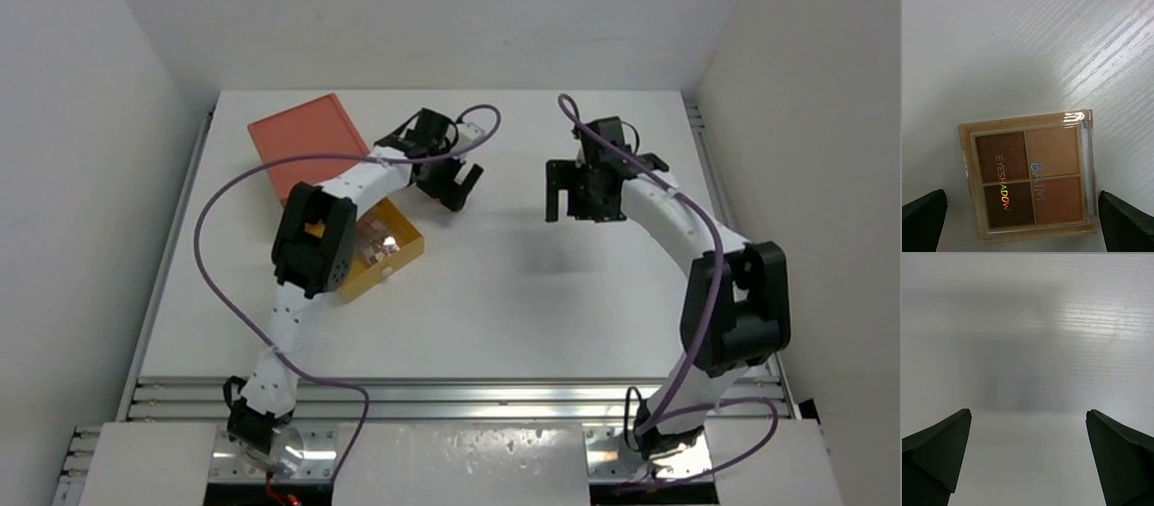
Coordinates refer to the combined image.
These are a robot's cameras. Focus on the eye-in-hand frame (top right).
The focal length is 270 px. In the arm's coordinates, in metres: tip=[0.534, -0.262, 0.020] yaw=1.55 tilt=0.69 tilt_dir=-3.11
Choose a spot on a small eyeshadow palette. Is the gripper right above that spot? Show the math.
Small eyeshadow palette: at (1028, 176)
Spot straight below the gripper: (1021, 196)
Offset right in the picture ≈ 0.005 m
Offset up in the picture ≈ 0.015 m
Picture right, in the arm's axes = (cos(yaw), sin(yaw)) = (cos(1.55), sin(1.55)) = (0.021, 1.000)
Picture up, in the arm's axes = (-sin(yaw), cos(yaw)) = (-1.000, 0.021)
Move = offset right × picture right + offset up × picture up = 0.005 × (0.021, 1.000) + 0.015 × (-1.000, 0.021) = (-0.015, 0.005) m
Target = tip + move = (0.534, -0.262) + (-0.015, 0.005) = (0.519, -0.257) m
Distance to move = √((-0.015)² + 0.005²) = 0.016 m
Lined up (within 0.02 m)? 0.016 < 0.02, so yes
